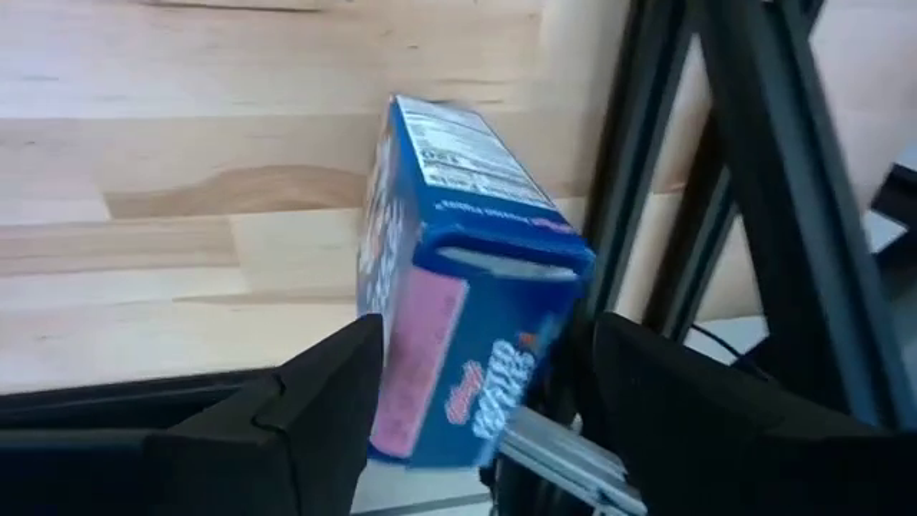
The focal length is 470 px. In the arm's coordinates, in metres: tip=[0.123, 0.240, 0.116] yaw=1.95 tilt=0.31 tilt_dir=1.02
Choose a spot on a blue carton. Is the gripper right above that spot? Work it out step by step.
Blue carton: at (476, 260)
Where the gripper would land: (497, 329)
Error right in the image ≈ -0.005 m
Error up in the image ≈ 0.018 m
Image right, in the arm's axes = (cos(yaw), sin(yaw)) = (cos(1.95), sin(1.95)) = (-0.370, 0.929)
Image up, in the arm's axes = (-sin(yaw), cos(yaw)) = (-0.929, -0.370)
Move = error right × image right + error up × image up = -0.005 × (-0.370, 0.929) + 0.018 × (-0.929, -0.370) = (-0.015, -0.011) m
Goal = tip + move = (0.123, 0.240) + (-0.015, -0.011) = (0.108, 0.229) m
Distance to move = √((-0.015)² + (-0.011)²) = 0.019 m
Lined up (within 0.02 m)? 0.019 < 0.02, so yes
